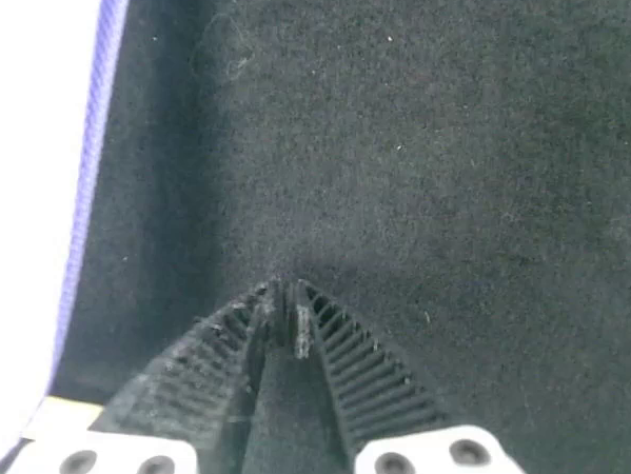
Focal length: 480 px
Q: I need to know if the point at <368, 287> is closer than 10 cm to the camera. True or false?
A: false
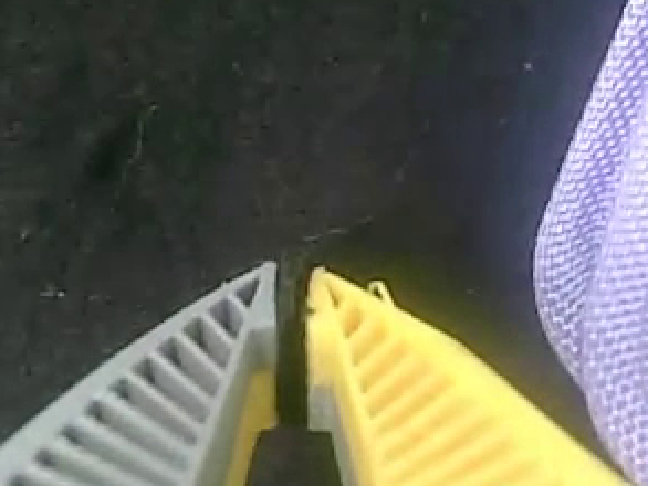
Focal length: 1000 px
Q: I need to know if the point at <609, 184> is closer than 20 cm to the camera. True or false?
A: true
